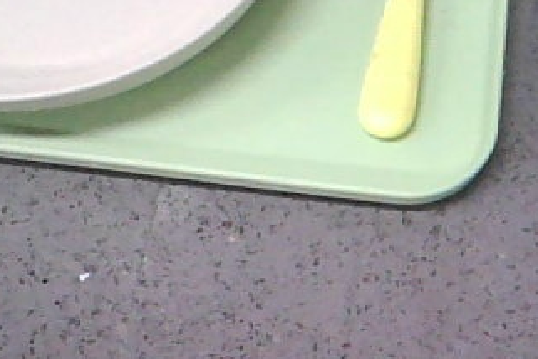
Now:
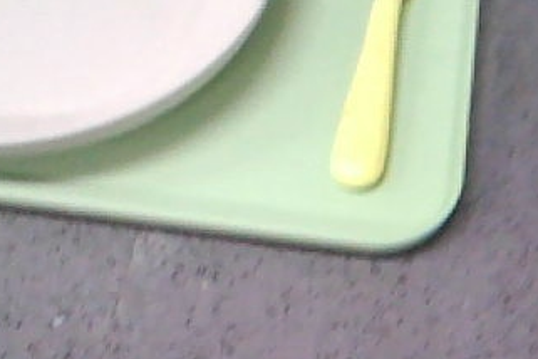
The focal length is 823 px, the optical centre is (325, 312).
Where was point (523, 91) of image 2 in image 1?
out of view
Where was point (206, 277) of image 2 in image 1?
[233, 230]
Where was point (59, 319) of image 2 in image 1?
[85, 275]
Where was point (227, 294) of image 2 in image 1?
[254, 247]
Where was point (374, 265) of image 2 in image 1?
[406, 216]
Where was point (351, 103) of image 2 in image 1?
[380, 46]
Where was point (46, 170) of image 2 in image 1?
[68, 122]
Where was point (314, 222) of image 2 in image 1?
[344, 171]
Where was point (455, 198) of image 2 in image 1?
[489, 147]
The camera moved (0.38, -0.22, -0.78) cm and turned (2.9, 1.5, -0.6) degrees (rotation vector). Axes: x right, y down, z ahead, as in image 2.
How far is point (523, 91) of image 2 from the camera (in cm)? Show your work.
In image 1: out of view, so can't triangulate
Depth: about 36.7 cm
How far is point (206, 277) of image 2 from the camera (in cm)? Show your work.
In image 1: (233, 230)
Lens distortion: small
With the camera's turn undone = (233, 230) rotated by (-2.9, -1.5, 0.6) degrees = (212, 271)
Parallax in x = 212 - 206 = 6 px, too small to triangulate
Depth: about 32.3 cm
